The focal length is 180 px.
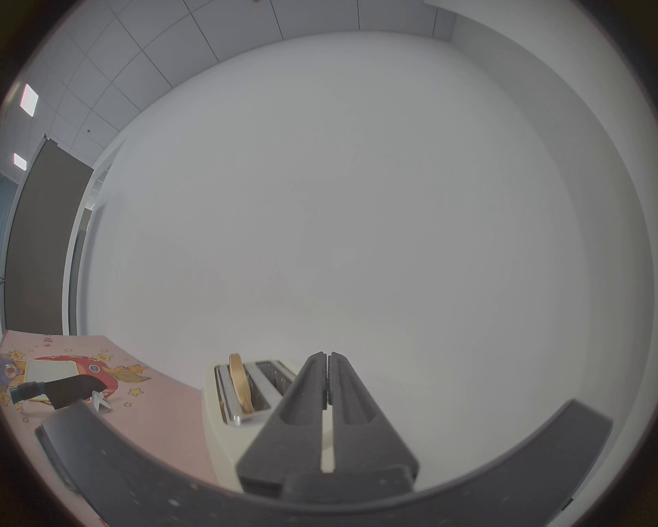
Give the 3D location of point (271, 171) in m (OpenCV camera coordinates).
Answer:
(-0.157, -0.246, 0.438)

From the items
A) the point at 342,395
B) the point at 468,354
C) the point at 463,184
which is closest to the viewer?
the point at 342,395

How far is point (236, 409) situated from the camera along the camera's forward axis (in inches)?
4.62

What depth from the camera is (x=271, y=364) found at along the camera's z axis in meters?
0.239

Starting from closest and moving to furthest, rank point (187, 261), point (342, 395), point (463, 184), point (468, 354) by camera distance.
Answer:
point (342, 395), point (468, 354), point (463, 184), point (187, 261)

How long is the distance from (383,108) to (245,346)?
77.4cm

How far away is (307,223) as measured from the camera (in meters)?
0.392

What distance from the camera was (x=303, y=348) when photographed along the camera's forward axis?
33.1 centimetres

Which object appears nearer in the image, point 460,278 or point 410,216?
point 460,278

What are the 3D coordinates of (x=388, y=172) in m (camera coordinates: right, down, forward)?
(0.145, -0.217, 0.395)

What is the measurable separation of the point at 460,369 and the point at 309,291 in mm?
348

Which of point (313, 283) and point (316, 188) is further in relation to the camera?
point (316, 188)

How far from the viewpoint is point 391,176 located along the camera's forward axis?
392 mm

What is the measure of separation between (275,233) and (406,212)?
11.78 inches

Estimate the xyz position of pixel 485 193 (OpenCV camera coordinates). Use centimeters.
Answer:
(40.1, -17.6, 34.9)

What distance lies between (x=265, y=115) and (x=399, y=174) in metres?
0.504

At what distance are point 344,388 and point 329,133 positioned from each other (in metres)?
0.561

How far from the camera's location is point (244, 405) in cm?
12.5

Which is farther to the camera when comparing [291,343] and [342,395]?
[291,343]

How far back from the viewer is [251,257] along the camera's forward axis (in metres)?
0.393

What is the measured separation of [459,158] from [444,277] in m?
0.345

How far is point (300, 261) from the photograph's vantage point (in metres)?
0.374

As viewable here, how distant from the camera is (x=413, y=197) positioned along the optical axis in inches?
14.60
